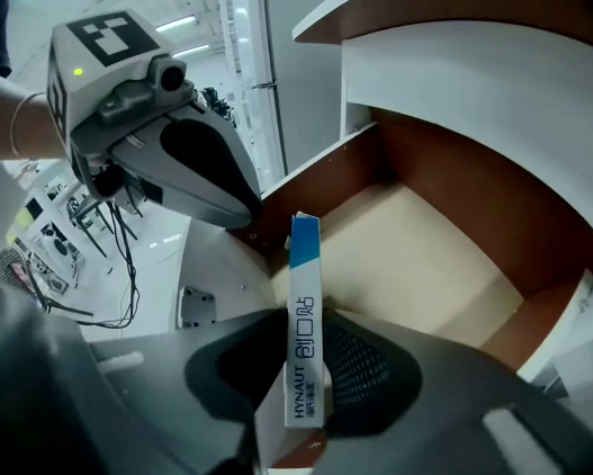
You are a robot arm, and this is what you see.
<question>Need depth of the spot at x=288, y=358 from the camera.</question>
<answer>Maybe 9.7 cm.</answer>
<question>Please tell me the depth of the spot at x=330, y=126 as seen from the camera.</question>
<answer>Close to 54.7 cm.</answer>
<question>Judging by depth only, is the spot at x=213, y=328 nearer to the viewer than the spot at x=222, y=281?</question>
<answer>Yes</answer>
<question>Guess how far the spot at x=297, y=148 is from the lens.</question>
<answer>It's about 57.4 cm away.</answer>
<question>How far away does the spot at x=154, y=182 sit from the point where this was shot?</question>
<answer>Depth: 8.5 cm.</answer>
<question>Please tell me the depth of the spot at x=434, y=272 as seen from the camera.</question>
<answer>16.5 cm.</answer>
